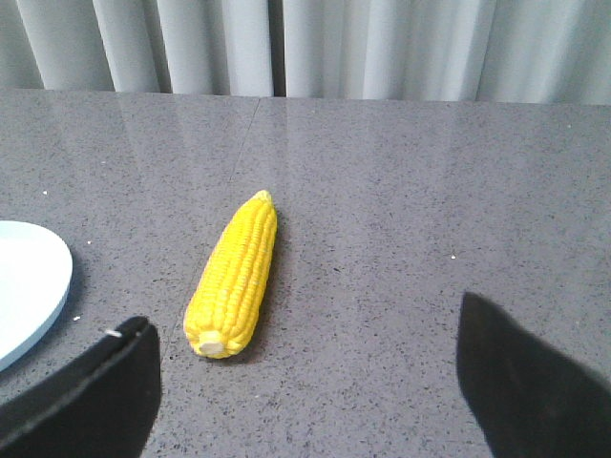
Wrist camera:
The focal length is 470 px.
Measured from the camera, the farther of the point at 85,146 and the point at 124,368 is the point at 85,146.
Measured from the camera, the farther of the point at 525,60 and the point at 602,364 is the point at 525,60.
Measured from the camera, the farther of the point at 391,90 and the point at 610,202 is the point at 391,90.
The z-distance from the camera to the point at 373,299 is 38.6 centimeters.
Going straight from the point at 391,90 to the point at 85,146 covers 43.1 centimeters.
